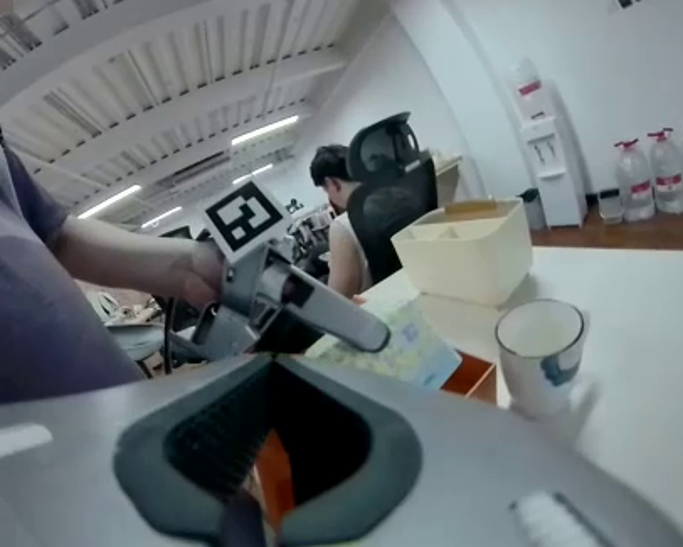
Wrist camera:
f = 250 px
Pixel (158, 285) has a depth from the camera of 24.1 cm.
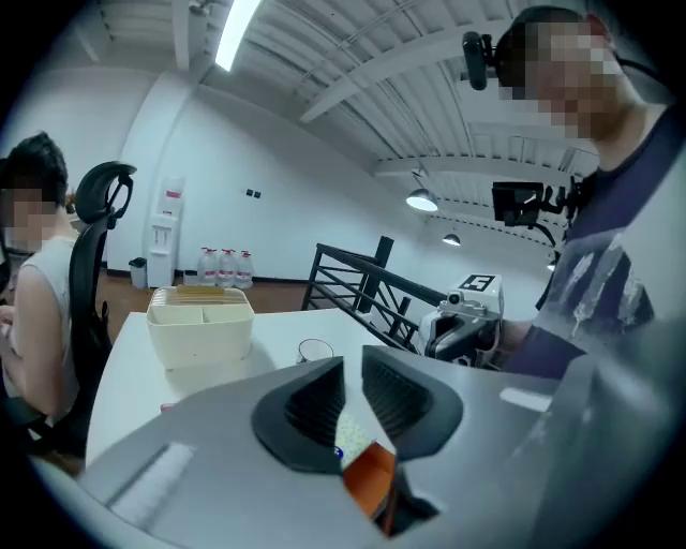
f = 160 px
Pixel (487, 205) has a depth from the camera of 248.9 cm.
